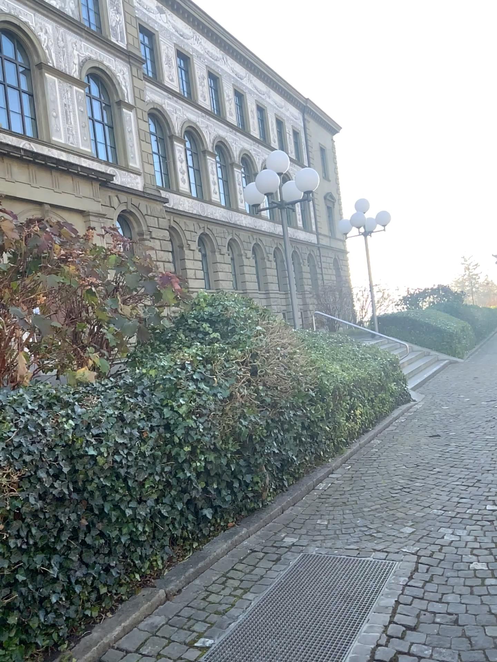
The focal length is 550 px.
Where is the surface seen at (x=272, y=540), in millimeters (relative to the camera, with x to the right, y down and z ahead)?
(175, 1556, 3941)

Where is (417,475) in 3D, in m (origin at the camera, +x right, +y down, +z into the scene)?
(1.52, 1.37, 4.93)

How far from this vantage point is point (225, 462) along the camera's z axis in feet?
14.5

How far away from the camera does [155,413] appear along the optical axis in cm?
377

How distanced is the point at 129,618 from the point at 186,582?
464 mm

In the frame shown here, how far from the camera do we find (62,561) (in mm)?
2844

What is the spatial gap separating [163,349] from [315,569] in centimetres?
209

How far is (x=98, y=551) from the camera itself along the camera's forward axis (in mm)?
3086

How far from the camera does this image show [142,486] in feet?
11.2

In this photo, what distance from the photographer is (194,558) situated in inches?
143

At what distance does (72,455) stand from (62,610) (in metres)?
0.77

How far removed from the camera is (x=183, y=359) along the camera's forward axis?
4227 millimetres

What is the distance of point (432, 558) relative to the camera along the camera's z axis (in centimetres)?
340

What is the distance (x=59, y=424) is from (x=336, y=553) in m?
1.98

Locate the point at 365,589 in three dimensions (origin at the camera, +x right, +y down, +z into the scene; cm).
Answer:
(66, 150, 309)

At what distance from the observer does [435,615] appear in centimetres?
278
